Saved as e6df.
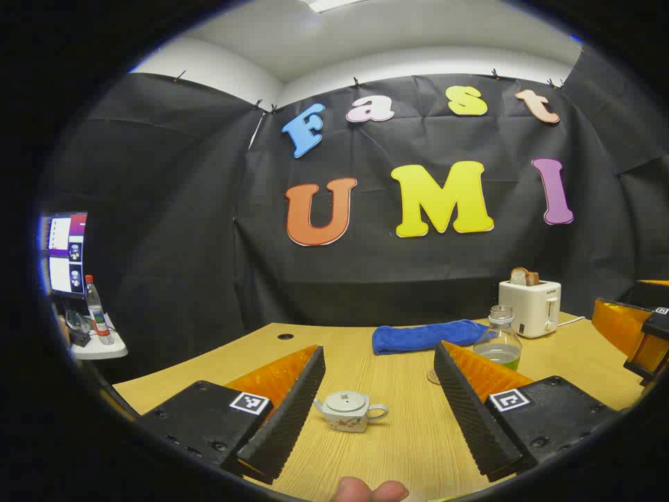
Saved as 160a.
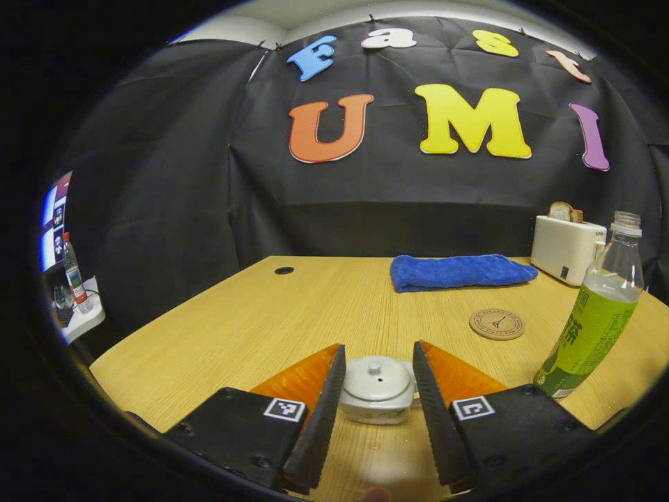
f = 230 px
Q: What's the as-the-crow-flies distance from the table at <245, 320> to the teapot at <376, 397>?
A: About 29.1 cm
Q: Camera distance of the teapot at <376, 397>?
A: About 10.9 cm
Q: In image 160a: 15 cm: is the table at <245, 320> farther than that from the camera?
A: Yes
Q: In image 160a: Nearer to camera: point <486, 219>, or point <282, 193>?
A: Point <486, 219>
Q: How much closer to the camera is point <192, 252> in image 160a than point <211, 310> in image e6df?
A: 10.7 cm
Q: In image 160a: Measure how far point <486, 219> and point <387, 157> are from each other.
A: About 34.8 cm
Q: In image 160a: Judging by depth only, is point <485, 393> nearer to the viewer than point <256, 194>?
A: Yes
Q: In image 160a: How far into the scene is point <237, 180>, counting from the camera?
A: About 78.0 cm
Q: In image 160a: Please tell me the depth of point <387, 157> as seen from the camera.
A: About 58.1 cm
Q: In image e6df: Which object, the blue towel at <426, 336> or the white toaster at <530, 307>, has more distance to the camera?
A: The blue towel
